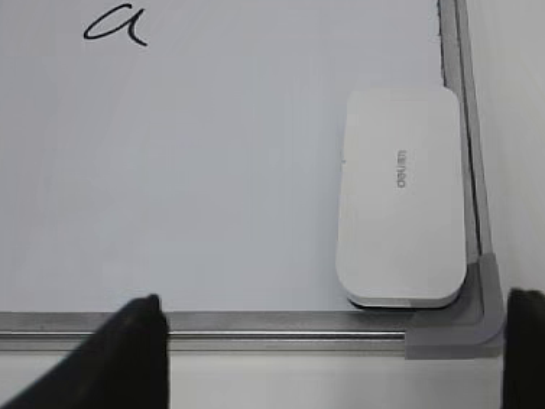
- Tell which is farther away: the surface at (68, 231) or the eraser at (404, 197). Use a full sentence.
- From the camera's viewpoint, the farther of the surface at (68, 231) and the eraser at (404, 197) is the surface at (68, 231).
